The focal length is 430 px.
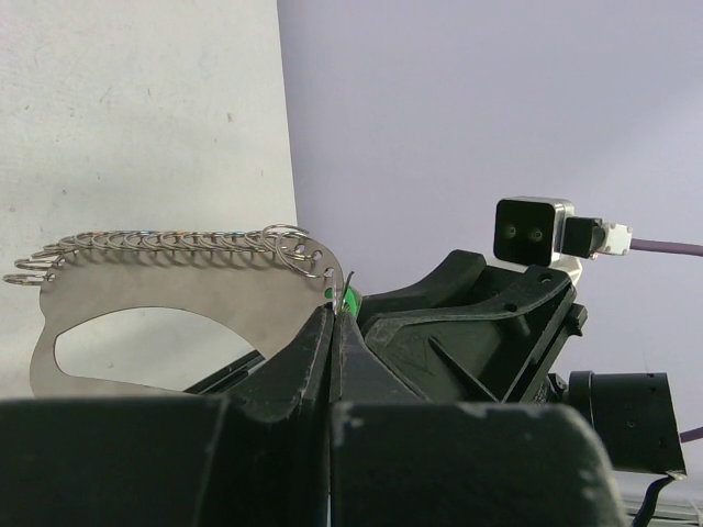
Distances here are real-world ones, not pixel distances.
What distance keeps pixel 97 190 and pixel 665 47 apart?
0.747 metres

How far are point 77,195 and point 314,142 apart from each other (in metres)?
0.483

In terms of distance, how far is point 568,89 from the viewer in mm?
648

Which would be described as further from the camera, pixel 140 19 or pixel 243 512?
pixel 140 19

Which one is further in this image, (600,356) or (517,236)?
(600,356)

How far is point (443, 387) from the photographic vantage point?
0.605ft

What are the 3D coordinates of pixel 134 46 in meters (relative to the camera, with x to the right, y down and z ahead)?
(-0.208, -0.215, 0.414)

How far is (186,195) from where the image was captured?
47.8 centimetres

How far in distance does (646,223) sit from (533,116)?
23.5 cm

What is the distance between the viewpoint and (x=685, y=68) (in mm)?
603

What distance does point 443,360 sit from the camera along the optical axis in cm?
18.6

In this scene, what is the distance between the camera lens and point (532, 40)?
0.654 m

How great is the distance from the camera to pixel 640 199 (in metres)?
0.642

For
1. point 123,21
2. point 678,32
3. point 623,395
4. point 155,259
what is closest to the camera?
point 155,259

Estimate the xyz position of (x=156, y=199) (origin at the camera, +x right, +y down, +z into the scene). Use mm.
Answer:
(-195, -70, 435)

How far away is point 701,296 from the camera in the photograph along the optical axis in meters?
0.639

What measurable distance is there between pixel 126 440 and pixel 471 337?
184 millimetres
